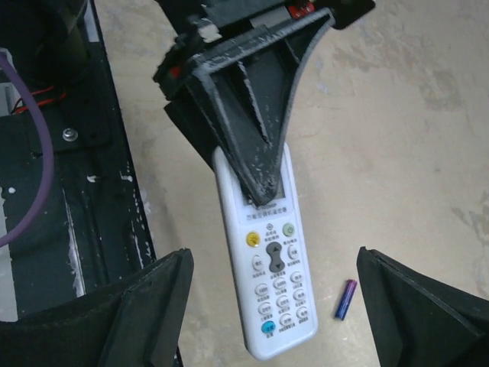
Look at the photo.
**Suppose someone mistakenly exchanged the positions of the little purple stick battery near (351, 284) and the white remote control. Would the little purple stick battery near (351, 284) end up on the right or left of the white remote control from this camera's view?**
left

**Which edge should a side-to-side scan start from, left or right, if the white remote control is meant to come ahead of the little purple stick battery near (351, 284)?**
left

**Assuming the white remote control and the little purple stick battery near (351, 284) were identical in real size, which would cover more pixels, the little purple stick battery near (351, 284) or the white remote control?**
the white remote control

**Which of the white remote control or the little purple stick battery near (351, 284) could the wrist camera touch with a shorter straight move?**
the white remote control

